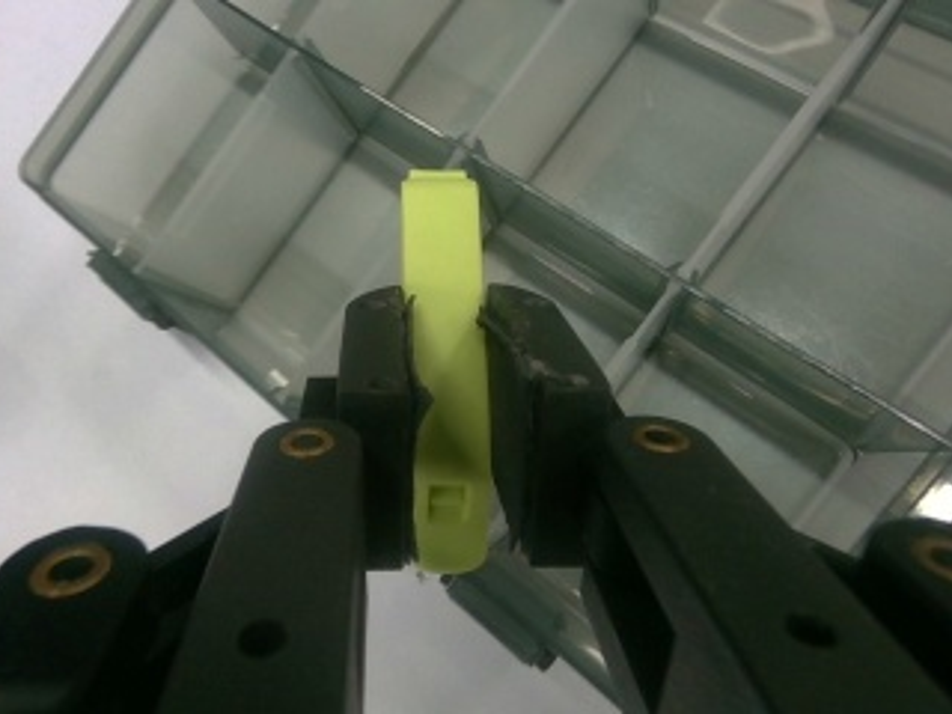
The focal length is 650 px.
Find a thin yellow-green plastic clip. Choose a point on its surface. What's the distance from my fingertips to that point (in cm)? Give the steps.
Where the fingertips would meet: at (448, 394), depth ≈ 11.2 cm
Thin yellow-green plastic clip: at (453, 501), depth ≈ 8.8 cm
Ahead = object depth - fingertip depth = 8.8 - 11.2 = -2.4 cm
Right of the fingertips ≈ -0.1 cm
Down from the fingertips ≈ 1.3 cm
Straight-line distance = √(ahead² + right² + down²) = √((-2.4)² + (-0.1)² + 1.3²) = 2.7 cm
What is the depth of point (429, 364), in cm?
8.9
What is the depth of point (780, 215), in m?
0.146
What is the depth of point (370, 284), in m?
0.174
